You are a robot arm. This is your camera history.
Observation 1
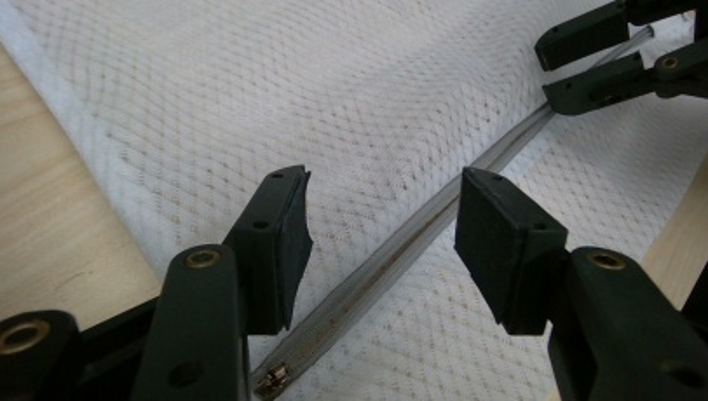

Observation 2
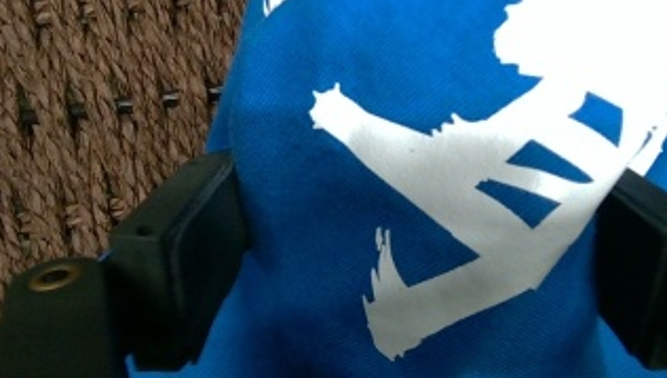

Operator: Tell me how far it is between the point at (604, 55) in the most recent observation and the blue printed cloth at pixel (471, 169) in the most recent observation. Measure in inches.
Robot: approximately 0.9in
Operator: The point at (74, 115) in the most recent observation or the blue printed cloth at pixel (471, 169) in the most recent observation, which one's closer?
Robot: the blue printed cloth at pixel (471, 169) in the most recent observation
